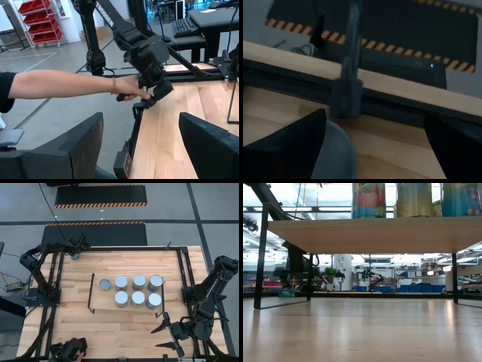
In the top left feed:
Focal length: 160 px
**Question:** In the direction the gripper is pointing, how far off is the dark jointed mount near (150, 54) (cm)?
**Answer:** About 30.3 cm.

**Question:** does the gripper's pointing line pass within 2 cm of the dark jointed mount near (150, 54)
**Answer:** No.

